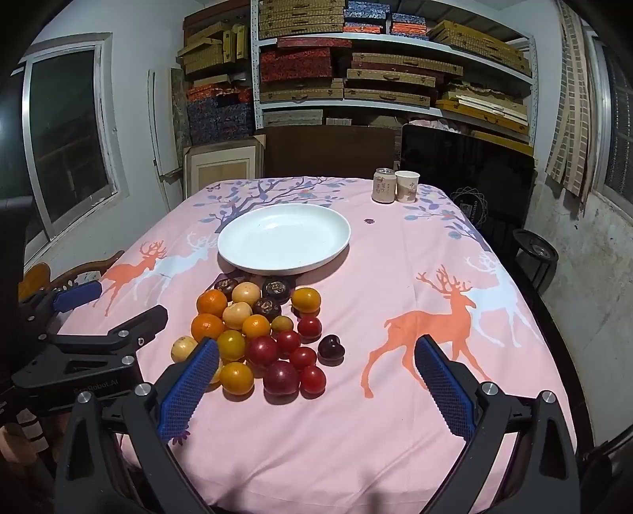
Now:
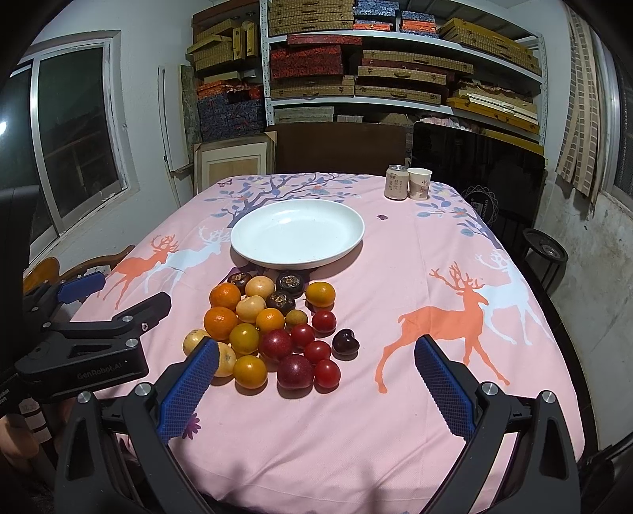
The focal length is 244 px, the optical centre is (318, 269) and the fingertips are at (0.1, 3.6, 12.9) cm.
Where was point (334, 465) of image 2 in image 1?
[320, 470]
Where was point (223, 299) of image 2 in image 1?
[210, 305]
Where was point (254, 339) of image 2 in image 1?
[240, 346]
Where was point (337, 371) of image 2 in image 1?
[322, 377]
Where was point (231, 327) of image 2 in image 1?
[217, 334]
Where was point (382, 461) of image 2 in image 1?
[369, 465]
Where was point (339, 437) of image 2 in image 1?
[326, 442]
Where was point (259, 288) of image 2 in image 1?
[246, 295]
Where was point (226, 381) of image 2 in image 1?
[214, 388]
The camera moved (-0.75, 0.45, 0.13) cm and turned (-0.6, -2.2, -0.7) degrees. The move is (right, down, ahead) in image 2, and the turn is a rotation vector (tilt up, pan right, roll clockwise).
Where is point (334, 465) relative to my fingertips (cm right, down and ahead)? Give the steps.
Match in image 1: (320, 470)
Lens distortion: too large to triangulate
Estimated depth ≈ 16.7 cm
Right of the camera ≈ 1.4 cm
Down from the camera ≈ 17.7 cm
From the fingertips = (right, down, depth) − fingertips = (1.4, 17.7, 16.7) − (0.1, 3.6, 12.9) = (1.3, 14.1, 3.8) cm
Is that point where the fingertips would close? no
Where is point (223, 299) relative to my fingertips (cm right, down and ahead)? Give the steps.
Match in image 1: (210, 305)
Lens distortion: small
Corrected for the turn = (210, 305) rotated by (0.6, 2.2, 0.7) degrees = (221, 301)
Parallax in x = 221 − 223 = -2 px, too small to triangulate
Estimated depth ≈ 31.2 cm
Right of the camera ≈ -12.9 cm
Down from the camera ≈ 4.0 cm
From the fingertips = (right, down, depth) − fingertips = (-12.9, 4.0, 31.2) − (0.1, 3.6, 12.9) = (-13.0, 0.4, 18.3) cm
Is that point where the fingertips would close? no
